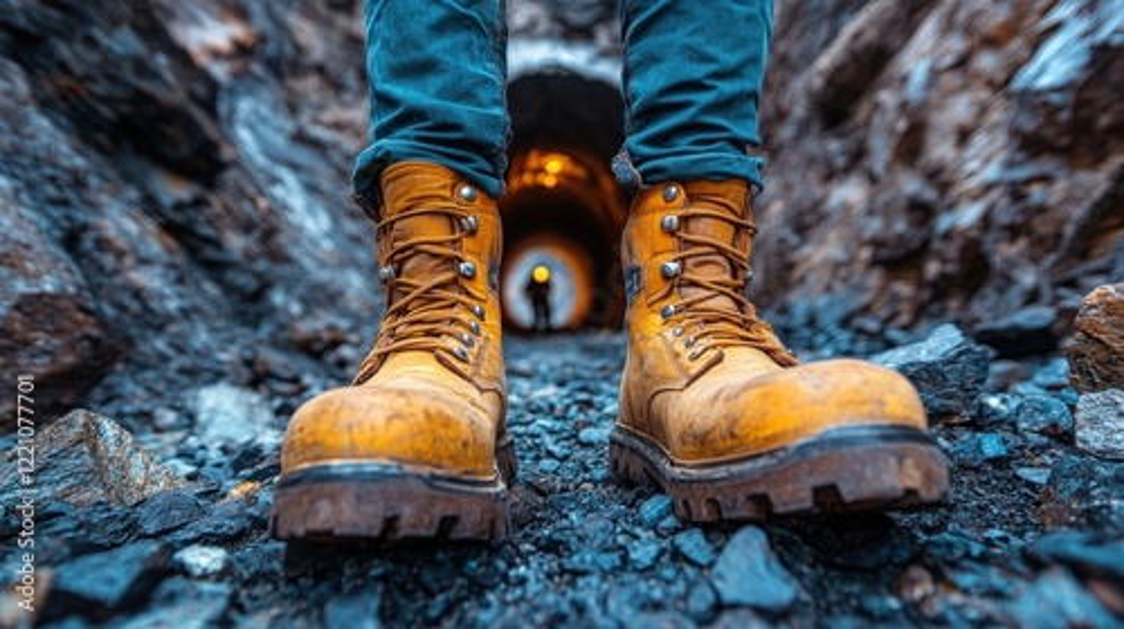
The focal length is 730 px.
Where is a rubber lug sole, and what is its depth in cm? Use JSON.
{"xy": [794, 475], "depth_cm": 37.5}
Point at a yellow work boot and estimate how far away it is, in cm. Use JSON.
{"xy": [414, 387], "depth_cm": 42.5}
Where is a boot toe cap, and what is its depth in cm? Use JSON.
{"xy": [790, 409], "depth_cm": 38.8}
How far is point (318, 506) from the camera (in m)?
0.359
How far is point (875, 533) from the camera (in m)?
0.399
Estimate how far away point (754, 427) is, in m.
0.399
